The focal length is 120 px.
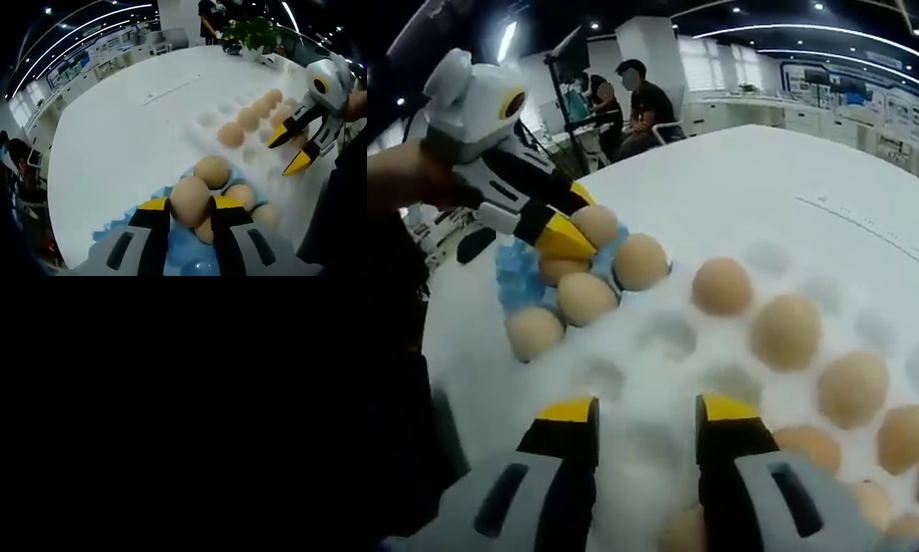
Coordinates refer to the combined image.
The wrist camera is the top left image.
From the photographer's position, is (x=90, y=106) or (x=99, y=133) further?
(x=90, y=106)

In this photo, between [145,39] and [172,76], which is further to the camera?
[145,39]

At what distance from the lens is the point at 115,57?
6.001ft

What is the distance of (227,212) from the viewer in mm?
71

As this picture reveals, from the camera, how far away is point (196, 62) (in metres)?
0.540

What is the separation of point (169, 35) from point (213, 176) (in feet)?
9.036

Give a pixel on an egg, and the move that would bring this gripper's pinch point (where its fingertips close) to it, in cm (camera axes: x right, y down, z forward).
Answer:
[189, 201], offset (0.4, 0.1, -2.9)

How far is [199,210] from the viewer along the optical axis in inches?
3.66

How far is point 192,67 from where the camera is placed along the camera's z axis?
0.483 meters

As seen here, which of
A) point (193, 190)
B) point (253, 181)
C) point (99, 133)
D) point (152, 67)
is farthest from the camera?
point (152, 67)

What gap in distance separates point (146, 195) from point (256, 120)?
8.89 inches

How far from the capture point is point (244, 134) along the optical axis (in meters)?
0.189

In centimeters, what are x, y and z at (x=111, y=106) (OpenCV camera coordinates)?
(-26.4, -11.7, 35.3)

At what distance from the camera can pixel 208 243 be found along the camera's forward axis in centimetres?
9.4

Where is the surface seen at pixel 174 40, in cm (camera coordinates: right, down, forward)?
(-27.5, -204.6, 187.7)

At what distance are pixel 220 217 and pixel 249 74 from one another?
54.1 centimetres

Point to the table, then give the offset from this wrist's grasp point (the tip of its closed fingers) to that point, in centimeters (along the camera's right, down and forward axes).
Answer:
(126, 132), offset (-14.2, -6.9, 13.9)

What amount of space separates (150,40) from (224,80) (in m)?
2.852

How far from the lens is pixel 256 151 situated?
0.168 m
